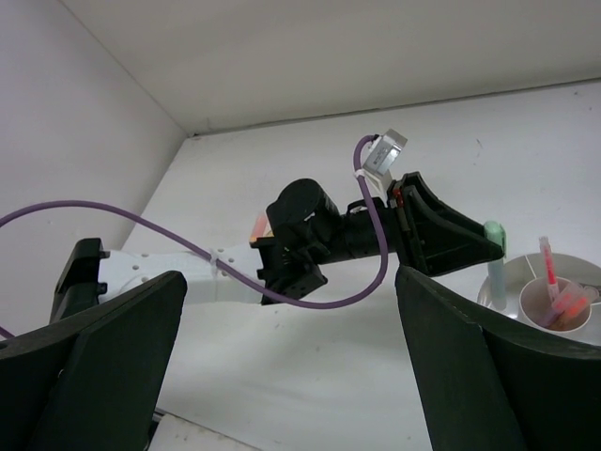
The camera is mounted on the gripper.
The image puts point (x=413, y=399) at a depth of 490 millimetres.
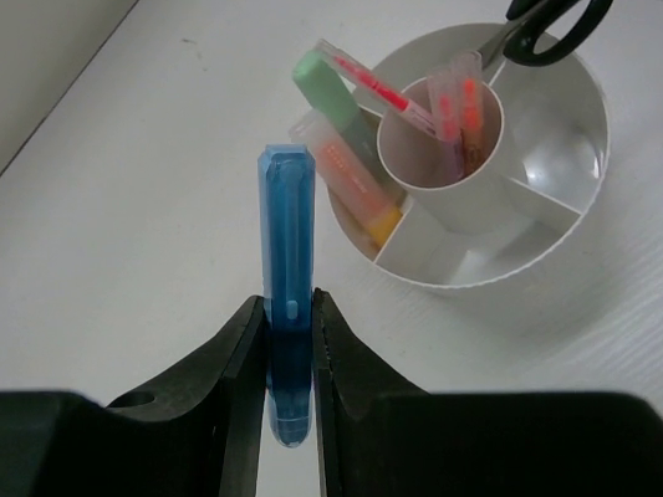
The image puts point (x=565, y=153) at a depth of 302 millimetres.
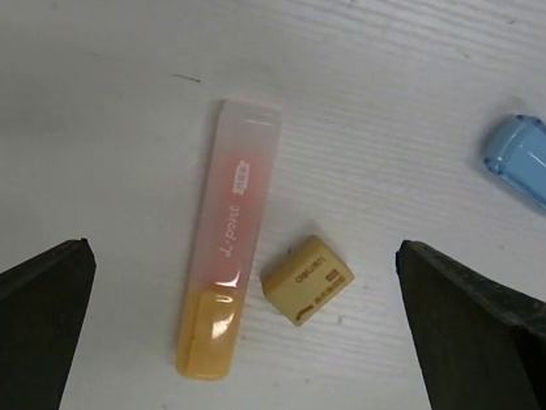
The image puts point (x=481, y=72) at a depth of 203 millimetres.
